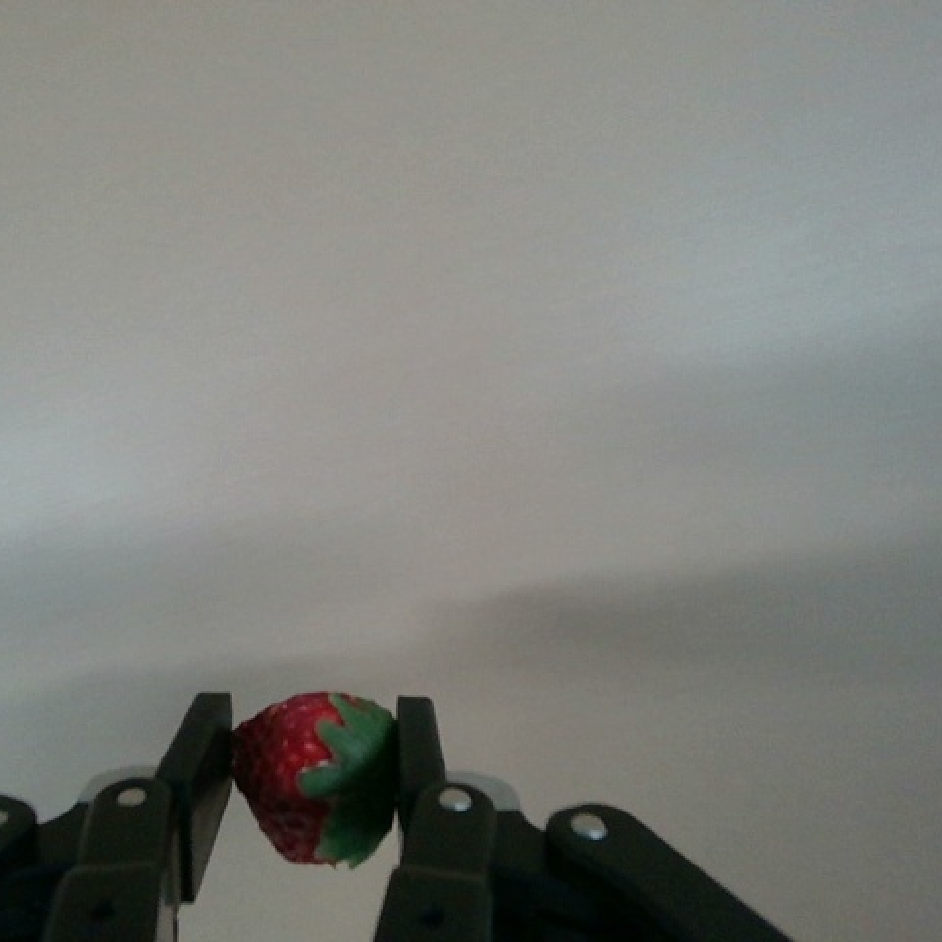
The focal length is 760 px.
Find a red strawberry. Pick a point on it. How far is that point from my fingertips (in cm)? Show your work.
Where the fingertips would meet: pixel (311, 767), depth ≈ 16.4 cm
Red strawberry: pixel (316, 756), depth ≈ 13.4 cm
Ahead = object depth - fingertip depth = 13.4 - 16.4 = -3.0 cm
Right of the fingertips ≈ 0.3 cm
Down from the fingertips ≈ -1.3 cm
Total distance = √(ahead² + right² + down²) = √((-3.0)² + 0.3² + (-1.3)²) = 3.3 cm
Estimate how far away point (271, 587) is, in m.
0.252
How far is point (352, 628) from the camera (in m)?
0.249
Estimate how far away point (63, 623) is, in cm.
26.5
